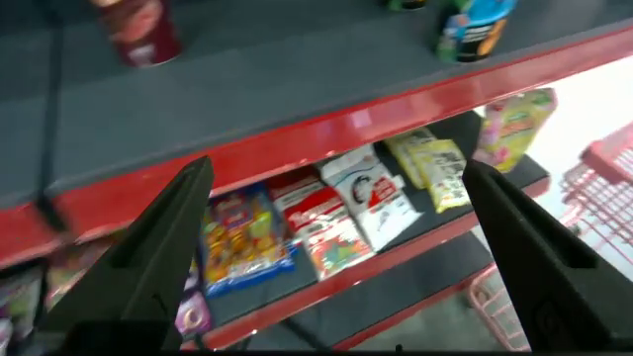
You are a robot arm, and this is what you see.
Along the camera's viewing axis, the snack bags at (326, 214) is 66.4 centimetres out.
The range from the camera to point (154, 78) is 34.4 centimetres.
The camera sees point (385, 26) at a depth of 40.8 centimetres.
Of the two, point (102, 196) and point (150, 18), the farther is point (150, 18).
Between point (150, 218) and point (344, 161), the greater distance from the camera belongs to point (344, 161).
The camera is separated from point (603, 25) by 40.6 centimetres.
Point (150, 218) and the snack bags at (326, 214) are 57.8 centimetres apart.
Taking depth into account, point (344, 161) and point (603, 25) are 46.6 centimetres apart.
